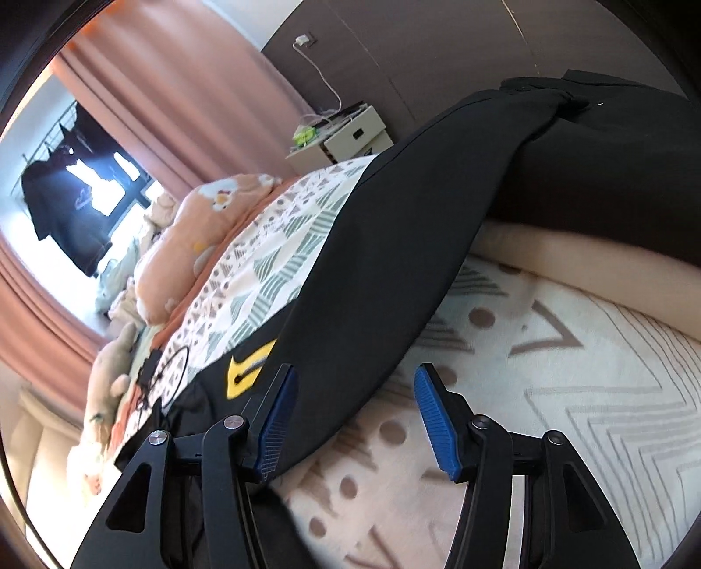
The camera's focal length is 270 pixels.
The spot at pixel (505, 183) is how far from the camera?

12.4 centimeters

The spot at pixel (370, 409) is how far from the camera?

16.3 centimeters

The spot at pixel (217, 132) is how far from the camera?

108.3 centimeters

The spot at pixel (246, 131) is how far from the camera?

118.7 centimeters

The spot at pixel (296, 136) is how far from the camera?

120.5 centimeters

